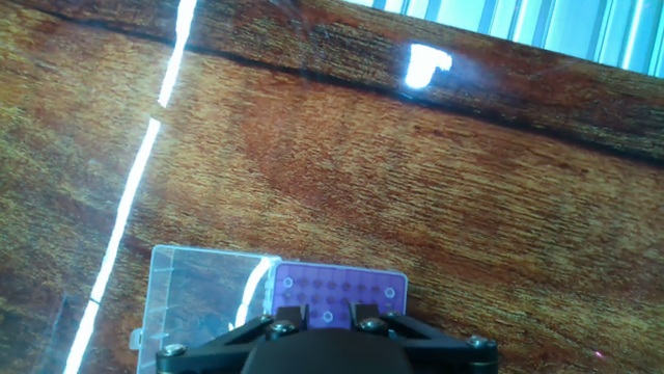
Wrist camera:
The distance between the camera and the point at (485, 316) comes out to 12.7 inches.
The point at (158, 232) lies at roughly 13.4 inches from the camera.
From where the picture was taken, the point at (208, 81) is about 13.8 inches away.
The distance between the camera and the point at (298, 90) comes out to 13.6 inches.
